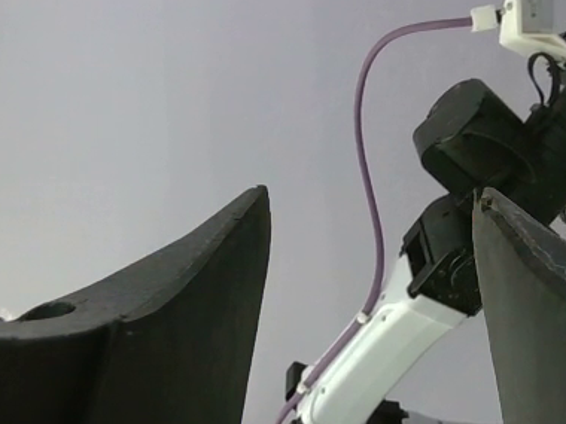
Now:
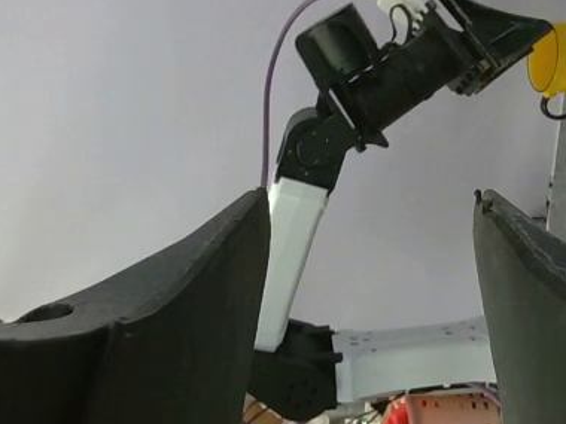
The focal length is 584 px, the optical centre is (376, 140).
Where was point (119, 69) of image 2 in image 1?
[168, 226]
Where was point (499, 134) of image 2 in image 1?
hidden
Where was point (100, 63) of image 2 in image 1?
[150, 222]
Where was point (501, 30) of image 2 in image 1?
moved
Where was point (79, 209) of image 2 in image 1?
hidden
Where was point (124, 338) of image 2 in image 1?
on the gripper
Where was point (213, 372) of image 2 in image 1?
on the gripper
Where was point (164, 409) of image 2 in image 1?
on the gripper
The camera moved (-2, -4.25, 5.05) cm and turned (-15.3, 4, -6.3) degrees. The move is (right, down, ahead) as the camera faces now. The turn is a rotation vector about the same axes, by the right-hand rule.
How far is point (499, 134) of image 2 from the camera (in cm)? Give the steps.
Match in image 1: hidden, so can't triangulate
Depth by eye ≈ 92.4 cm
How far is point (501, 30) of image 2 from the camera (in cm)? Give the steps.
Match in image 1: it moved, so can't triangulate
Depth by eye ≈ 55.6 cm
